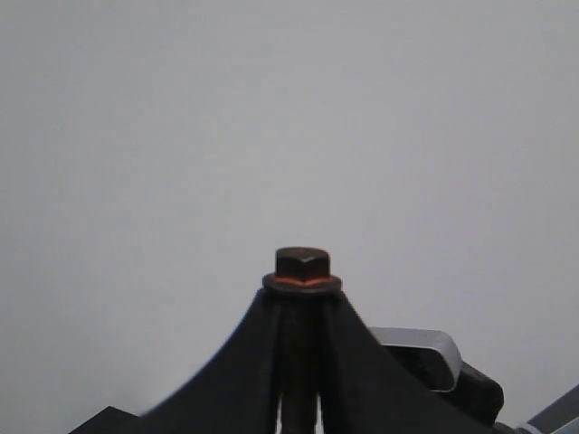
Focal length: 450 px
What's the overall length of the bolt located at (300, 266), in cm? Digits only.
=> 1.4
